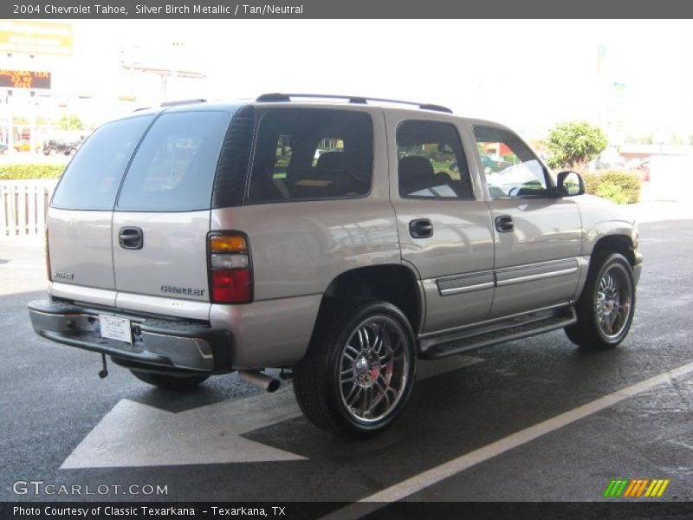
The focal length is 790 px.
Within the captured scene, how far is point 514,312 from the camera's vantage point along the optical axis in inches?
231

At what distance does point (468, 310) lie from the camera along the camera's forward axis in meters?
5.41

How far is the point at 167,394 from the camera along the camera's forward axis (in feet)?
18.5

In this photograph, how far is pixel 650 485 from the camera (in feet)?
13.3

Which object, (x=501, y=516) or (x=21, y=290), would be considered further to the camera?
(x=21, y=290)

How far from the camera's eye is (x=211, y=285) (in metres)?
4.13

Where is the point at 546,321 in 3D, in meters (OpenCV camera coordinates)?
(1.58, 0.49, 6.23)

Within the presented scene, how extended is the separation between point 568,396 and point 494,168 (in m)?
1.73

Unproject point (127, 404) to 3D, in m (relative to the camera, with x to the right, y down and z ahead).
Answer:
(-1.49, 0.99, 5.39)

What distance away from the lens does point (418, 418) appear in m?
5.11

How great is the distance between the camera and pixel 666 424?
4.93m

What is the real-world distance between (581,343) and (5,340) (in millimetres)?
5133

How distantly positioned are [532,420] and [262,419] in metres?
1.72

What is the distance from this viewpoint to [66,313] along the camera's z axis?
4805 millimetres

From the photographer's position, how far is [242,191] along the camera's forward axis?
423 cm

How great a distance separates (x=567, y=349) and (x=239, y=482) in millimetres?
3778

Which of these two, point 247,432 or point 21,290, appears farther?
point 21,290

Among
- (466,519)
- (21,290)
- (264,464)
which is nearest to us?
(466,519)

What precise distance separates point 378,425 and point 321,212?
1.34 meters

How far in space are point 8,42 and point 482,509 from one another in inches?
1980

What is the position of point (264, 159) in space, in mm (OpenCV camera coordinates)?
(-454, -555, 4379)

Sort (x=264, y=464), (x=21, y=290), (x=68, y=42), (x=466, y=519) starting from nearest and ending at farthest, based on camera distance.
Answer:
(x=466, y=519) → (x=264, y=464) → (x=21, y=290) → (x=68, y=42)
